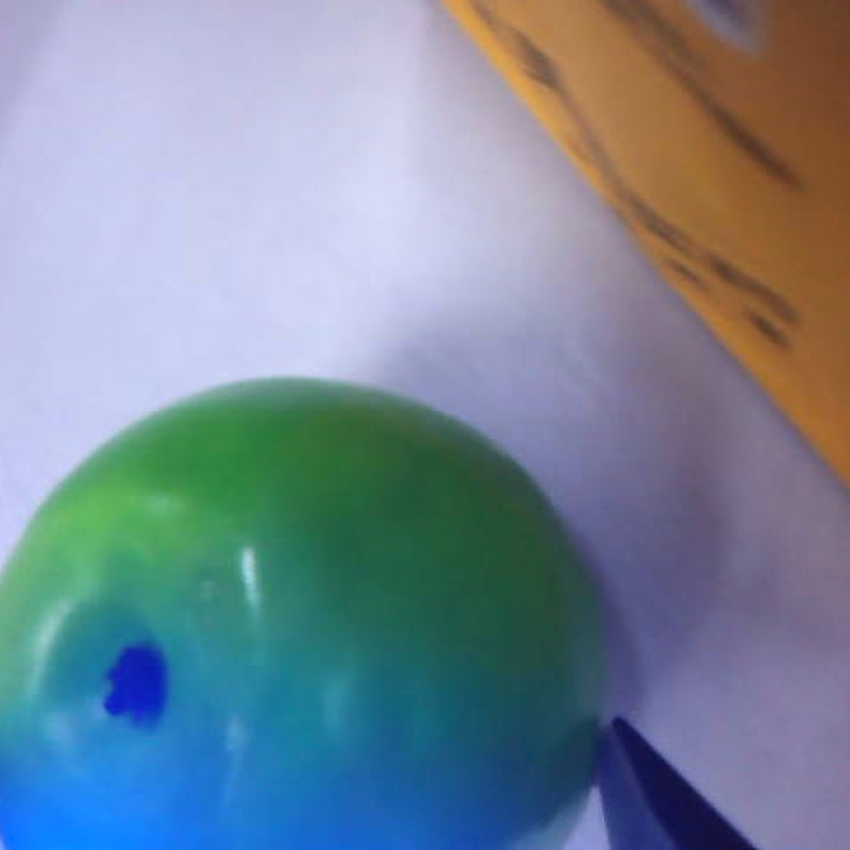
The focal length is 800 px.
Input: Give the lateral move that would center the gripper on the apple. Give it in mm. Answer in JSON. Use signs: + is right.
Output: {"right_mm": 2}
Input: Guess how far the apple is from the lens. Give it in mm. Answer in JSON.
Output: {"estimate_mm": 78}
